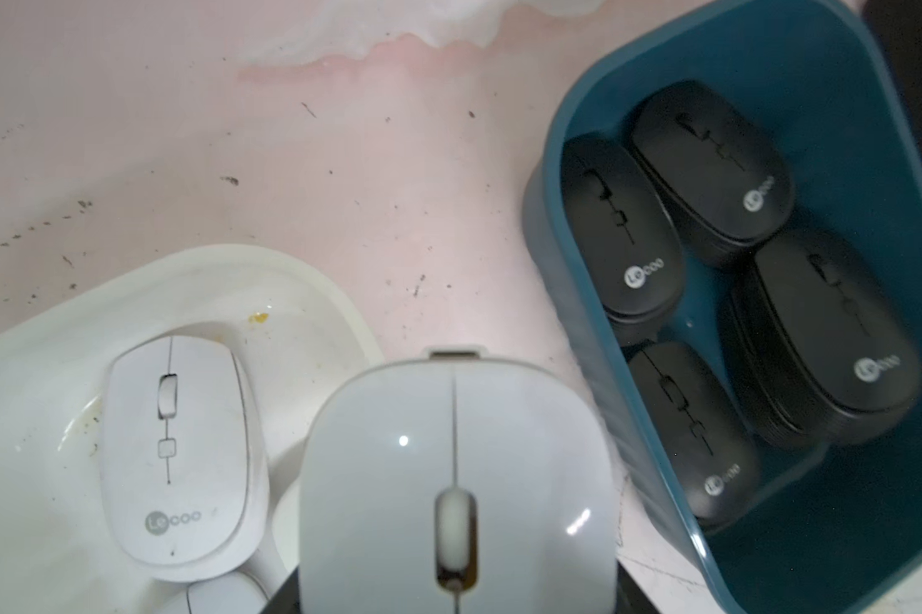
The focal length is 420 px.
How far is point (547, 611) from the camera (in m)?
0.071
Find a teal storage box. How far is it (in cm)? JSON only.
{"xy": [854, 514], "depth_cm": 21.6}
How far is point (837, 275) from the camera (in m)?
0.194
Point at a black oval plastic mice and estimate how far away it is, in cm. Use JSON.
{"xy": [699, 428], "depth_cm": 20.5}
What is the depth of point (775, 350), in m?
0.200
